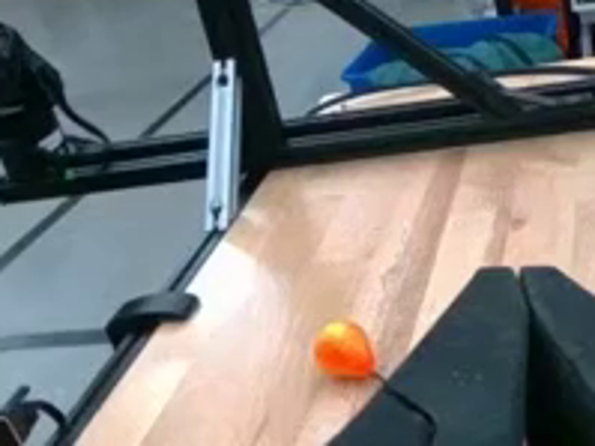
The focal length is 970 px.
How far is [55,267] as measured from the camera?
9.495 ft

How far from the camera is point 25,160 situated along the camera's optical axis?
0.950 metres

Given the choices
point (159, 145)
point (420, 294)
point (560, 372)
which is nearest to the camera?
point (560, 372)

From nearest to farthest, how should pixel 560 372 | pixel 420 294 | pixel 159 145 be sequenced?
pixel 560 372, pixel 420 294, pixel 159 145

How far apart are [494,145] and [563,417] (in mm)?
756

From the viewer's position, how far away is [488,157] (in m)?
0.794

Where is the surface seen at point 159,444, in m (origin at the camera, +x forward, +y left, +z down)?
(0.557, 0.073, 0.120)

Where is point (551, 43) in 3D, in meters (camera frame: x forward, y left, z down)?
(2.478, -0.672, -0.472)

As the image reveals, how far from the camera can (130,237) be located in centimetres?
296.8

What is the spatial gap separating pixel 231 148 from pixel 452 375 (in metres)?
0.755

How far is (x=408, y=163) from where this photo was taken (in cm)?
83.4

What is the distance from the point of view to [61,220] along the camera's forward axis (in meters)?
3.214

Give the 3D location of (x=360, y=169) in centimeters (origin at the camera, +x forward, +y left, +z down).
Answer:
(84.6, -5.7, -4.7)

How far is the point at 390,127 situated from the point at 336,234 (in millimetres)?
171

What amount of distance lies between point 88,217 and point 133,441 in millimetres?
2683

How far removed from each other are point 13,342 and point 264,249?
6.410ft

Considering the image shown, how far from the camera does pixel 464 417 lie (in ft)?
0.231

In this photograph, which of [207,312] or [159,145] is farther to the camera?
[159,145]

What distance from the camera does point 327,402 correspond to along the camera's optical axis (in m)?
0.547

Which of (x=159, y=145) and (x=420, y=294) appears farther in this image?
(x=159, y=145)

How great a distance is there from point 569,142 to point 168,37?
3.265 meters

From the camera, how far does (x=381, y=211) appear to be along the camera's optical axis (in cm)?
75.6
